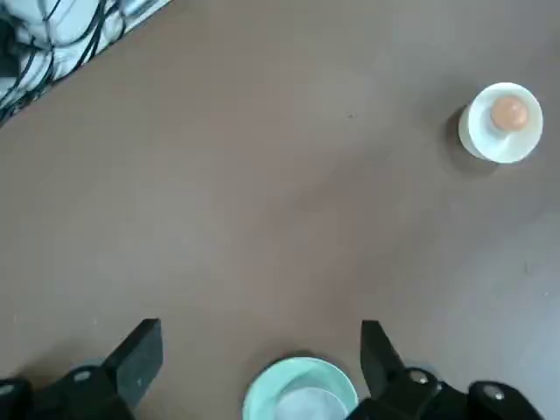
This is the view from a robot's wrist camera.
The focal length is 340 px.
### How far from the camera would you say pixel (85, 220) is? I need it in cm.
Around 51.7 centimetres.

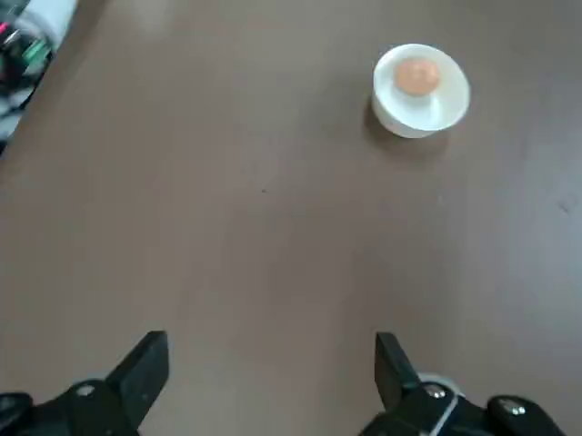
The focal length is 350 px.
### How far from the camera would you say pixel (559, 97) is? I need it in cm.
Around 50.5 centimetres.

